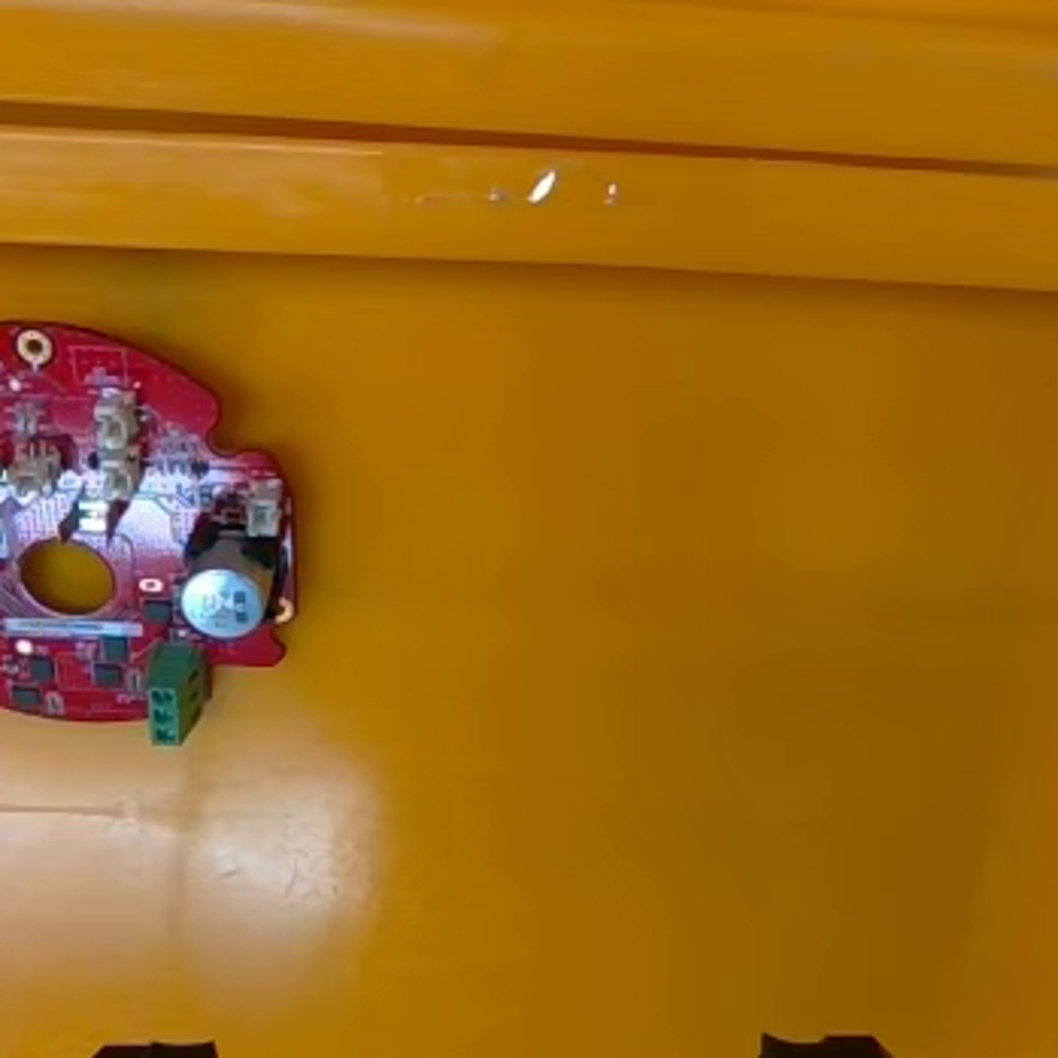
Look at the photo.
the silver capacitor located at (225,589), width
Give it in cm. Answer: 1.8 centimetres
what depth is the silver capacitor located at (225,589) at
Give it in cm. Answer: 22.0 centimetres
